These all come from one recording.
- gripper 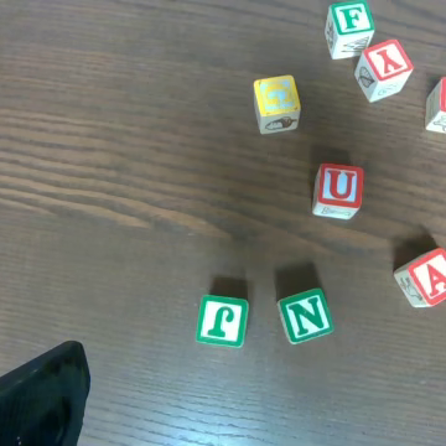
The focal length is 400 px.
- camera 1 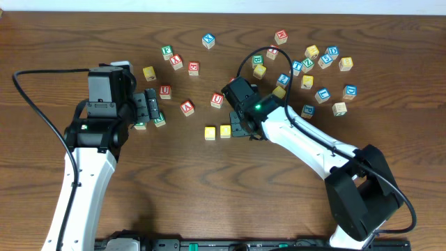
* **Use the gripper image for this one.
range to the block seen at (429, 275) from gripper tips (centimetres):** 20.0
